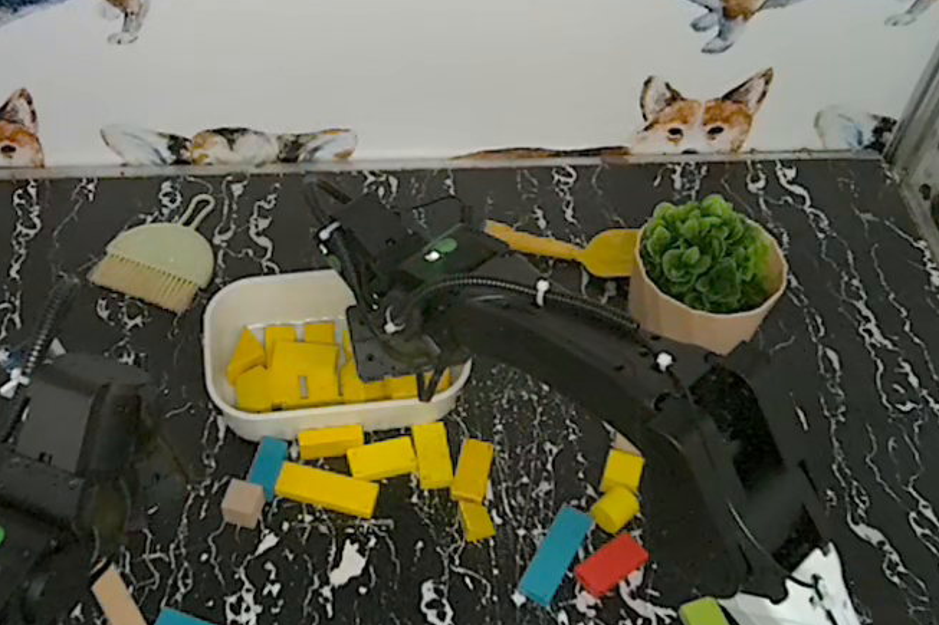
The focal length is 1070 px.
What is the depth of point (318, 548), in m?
0.94
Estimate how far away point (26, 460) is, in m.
0.59
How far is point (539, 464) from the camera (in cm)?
99.7
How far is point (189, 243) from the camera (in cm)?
117.4
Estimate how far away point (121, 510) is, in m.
0.67
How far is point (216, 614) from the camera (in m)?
0.90
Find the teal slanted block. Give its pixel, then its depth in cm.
(552, 553), 92.9 cm
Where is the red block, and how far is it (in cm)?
(607, 569), 92.7 cm
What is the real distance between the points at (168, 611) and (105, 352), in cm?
29.0
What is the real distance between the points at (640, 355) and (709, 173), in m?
0.66
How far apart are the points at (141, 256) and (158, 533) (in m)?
0.33
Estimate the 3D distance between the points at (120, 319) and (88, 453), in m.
0.52
